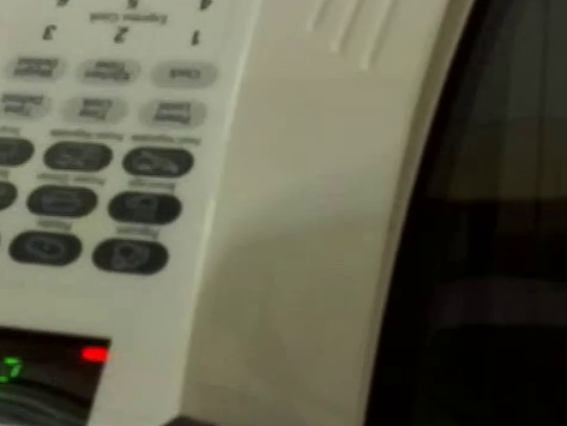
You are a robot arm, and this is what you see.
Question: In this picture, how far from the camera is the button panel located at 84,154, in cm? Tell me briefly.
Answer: About 19.2 cm.

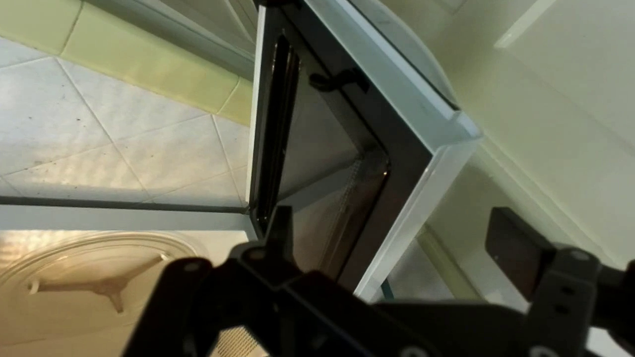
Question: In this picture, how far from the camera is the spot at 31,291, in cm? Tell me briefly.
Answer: About 44.4 cm.

